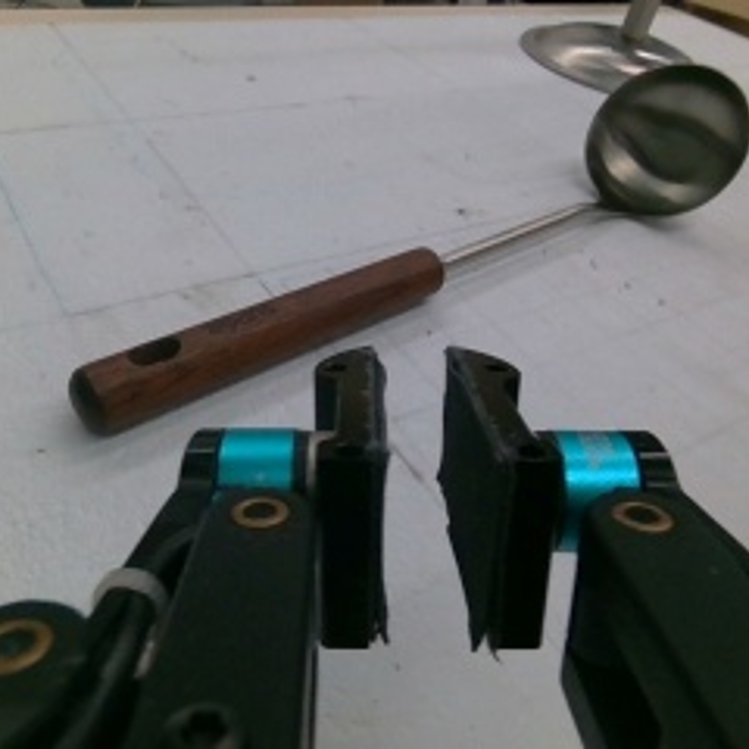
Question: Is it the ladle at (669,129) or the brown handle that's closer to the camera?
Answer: The nearer one is the brown handle.

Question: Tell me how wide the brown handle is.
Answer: Looks like 1.8 cm.

